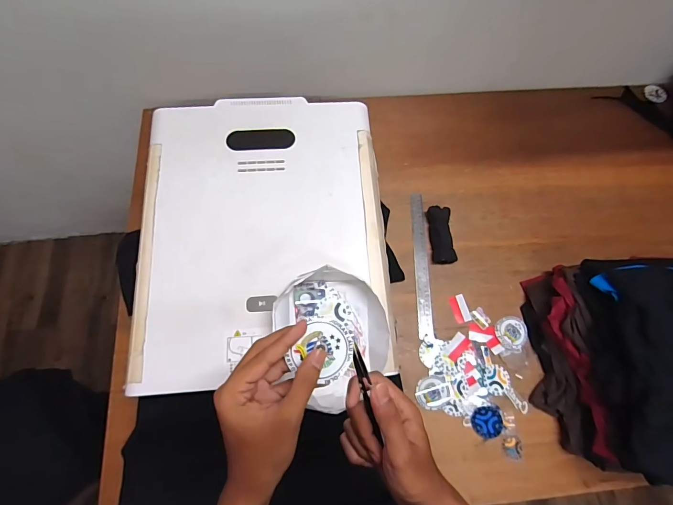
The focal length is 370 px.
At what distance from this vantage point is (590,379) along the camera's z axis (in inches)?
25.02

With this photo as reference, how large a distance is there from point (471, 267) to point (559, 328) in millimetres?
194

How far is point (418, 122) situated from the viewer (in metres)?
0.923

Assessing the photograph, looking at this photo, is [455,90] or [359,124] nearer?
[359,124]

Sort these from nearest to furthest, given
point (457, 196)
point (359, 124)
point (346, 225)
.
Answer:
point (346, 225)
point (359, 124)
point (457, 196)

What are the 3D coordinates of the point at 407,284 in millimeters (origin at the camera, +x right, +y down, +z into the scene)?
(149, 67, 766)

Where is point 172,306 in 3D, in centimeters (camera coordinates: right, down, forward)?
(-25.4, 8.3, 56.9)

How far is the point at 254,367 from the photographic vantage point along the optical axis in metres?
0.325

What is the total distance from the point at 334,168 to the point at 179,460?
555 millimetres

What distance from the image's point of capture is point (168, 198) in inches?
24.59

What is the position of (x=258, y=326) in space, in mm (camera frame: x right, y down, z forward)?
(-120, 114, 565)

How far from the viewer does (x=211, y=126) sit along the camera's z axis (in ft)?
2.218

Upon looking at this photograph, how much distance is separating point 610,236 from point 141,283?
37.63 inches

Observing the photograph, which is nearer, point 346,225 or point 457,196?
point 346,225

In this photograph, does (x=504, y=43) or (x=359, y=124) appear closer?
(x=359, y=124)

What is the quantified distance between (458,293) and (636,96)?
743mm

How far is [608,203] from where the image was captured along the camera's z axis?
2.797ft

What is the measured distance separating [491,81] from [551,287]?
22.72 inches

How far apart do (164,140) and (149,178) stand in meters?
0.077

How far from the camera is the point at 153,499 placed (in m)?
0.578

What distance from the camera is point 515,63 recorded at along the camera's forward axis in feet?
3.057

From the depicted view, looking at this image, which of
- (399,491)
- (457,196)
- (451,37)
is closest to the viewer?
(399,491)

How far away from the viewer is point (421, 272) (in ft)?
2.530
